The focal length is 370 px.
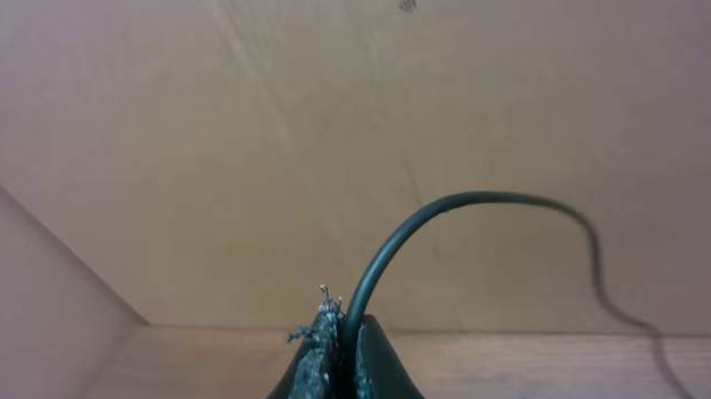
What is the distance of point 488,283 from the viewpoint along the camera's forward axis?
0.538 metres

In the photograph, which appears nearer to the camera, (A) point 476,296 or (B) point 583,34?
(B) point 583,34

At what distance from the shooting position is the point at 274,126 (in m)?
0.449

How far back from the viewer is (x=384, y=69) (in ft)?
1.209

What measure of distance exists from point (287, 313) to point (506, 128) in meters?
0.562

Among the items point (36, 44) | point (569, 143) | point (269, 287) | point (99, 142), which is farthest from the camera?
point (269, 287)

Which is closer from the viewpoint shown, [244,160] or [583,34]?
[583,34]

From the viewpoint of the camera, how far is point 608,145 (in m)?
0.362

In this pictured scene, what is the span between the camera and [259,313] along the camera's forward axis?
780 millimetres

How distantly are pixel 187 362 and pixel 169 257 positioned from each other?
0.276 meters

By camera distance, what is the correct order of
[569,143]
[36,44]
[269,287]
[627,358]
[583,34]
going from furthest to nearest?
[269,287] → [627,358] → [36,44] → [569,143] → [583,34]

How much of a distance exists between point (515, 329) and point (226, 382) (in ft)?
1.850

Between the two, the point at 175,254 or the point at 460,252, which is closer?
the point at 460,252

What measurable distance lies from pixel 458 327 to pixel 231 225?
418 millimetres

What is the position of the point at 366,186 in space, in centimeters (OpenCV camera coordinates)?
(1.5, -1.7, 47.6)

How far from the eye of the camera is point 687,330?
0.498 meters

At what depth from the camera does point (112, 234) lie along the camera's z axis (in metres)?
0.720

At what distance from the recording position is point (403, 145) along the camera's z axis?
0.422 meters

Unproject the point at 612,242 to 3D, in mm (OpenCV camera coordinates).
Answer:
(307, 51, 435)

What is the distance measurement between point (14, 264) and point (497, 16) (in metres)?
1.005

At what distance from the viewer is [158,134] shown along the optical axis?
0.510m

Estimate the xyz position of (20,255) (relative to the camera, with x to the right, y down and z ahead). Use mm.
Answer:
(-718, 120, 782)

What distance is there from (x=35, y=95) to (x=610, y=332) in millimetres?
902
